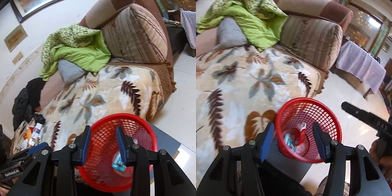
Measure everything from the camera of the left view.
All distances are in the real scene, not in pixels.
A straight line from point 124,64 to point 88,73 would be 12.7 inches long.
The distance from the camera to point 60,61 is 31.7 inches.
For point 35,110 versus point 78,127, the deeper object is point 35,110.
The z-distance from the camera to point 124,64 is 20.1 inches.
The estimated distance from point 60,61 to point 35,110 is 22.5 inches.
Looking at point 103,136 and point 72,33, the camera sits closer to point 103,136.
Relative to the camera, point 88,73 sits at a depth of 28.7 inches.
